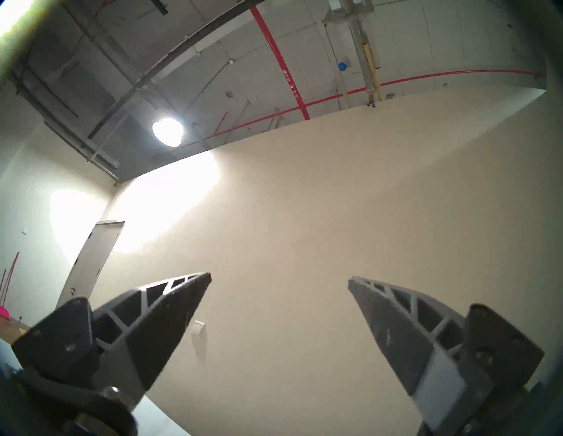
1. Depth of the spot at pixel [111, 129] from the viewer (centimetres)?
about 377.2 cm
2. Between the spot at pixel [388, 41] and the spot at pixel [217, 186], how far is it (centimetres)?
about 354.7 cm
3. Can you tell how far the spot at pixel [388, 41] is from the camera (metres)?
about 2.883 m
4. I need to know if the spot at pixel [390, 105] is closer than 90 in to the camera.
yep
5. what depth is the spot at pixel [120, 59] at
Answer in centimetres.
about 332.6 cm
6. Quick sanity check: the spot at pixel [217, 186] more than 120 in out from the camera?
nope
